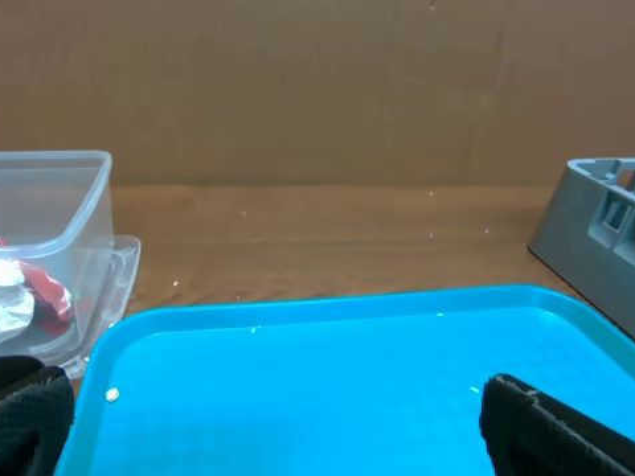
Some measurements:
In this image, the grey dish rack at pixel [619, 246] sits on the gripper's right.
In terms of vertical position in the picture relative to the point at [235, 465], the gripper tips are further up.
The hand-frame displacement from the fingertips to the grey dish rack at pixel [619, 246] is 30.4 cm right, 10.1 cm down and 26.8 cm forward.
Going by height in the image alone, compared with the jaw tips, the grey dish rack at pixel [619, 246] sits higher.
